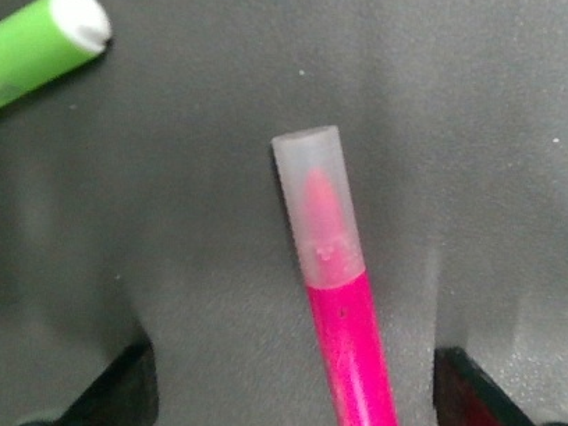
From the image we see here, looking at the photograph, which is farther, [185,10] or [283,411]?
[283,411]

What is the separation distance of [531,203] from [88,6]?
11.0 cm

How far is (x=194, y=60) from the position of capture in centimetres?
12.6

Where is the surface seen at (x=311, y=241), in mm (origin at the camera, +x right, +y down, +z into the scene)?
(7, 7, 129)

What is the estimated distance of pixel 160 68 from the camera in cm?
12.7

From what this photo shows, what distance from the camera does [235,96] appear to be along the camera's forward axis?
0.127m

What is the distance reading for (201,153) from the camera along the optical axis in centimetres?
13.2

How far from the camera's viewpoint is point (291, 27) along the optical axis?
120 millimetres

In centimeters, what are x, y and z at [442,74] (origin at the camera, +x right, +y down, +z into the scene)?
(3.6, -3.1, 11.7)

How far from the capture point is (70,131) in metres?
0.136

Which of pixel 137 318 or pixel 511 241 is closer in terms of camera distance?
pixel 511 241

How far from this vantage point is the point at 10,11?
129 millimetres

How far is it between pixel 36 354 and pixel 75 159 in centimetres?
5.7

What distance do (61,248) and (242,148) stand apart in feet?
0.181

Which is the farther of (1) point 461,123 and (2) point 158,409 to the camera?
(2) point 158,409

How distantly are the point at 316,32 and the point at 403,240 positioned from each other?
5.3 cm

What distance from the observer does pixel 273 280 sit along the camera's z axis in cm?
13.9

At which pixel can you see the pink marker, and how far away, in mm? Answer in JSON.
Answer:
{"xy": [344, 325], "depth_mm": 131}
